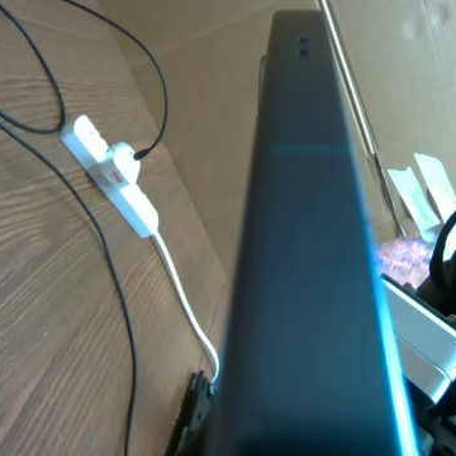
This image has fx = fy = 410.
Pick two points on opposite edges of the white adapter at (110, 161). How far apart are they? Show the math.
True span: about 19.9 cm
Endpoints: (76, 119), (158, 219)
Span in pixels = sqrt((158 - 76)^2 + (219 - 119)^2) = 129 px
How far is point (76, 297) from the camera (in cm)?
46.3
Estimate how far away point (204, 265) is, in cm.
90.7
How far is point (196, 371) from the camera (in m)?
0.683
